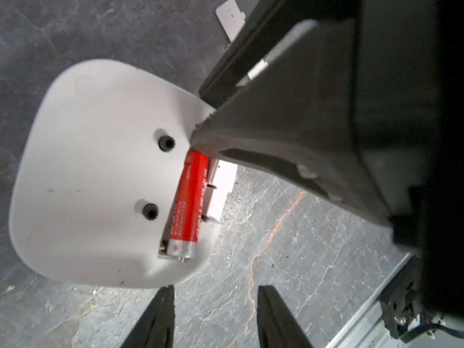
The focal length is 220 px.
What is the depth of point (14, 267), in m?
0.113
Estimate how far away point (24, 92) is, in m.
0.107
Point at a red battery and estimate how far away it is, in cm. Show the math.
Pixel: (187, 217)
Edge pixels: (176, 202), (202, 207)
Apparent size = sqrt((202 - 176)^2 + (207 - 202)^2) = 26 px
Actual size ≈ 1.2 cm
Depth = focal length * actual size / apparent size = 220 * 1.2 / 26 = 10.2 cm
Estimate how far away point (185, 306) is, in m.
0.157
